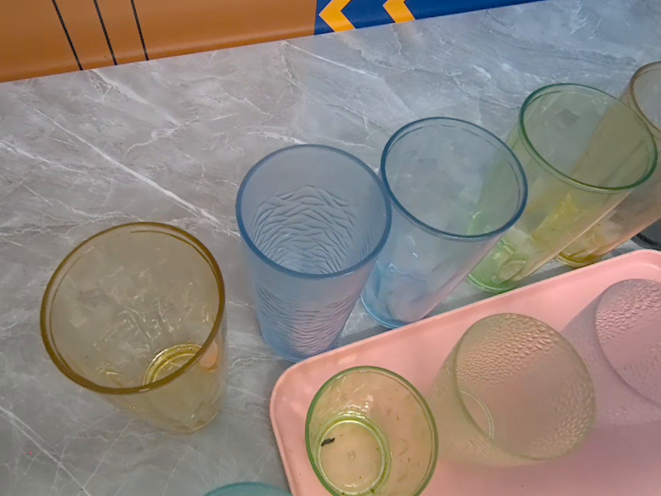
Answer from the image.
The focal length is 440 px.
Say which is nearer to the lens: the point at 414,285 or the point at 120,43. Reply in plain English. Pretty sure it's the point at 414,285.
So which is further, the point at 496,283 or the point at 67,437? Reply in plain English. Probably the point at 496,283.
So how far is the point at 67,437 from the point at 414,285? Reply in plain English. Roughly 25.9 cm.
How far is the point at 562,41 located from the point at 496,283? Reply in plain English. roughly 36.2 cm
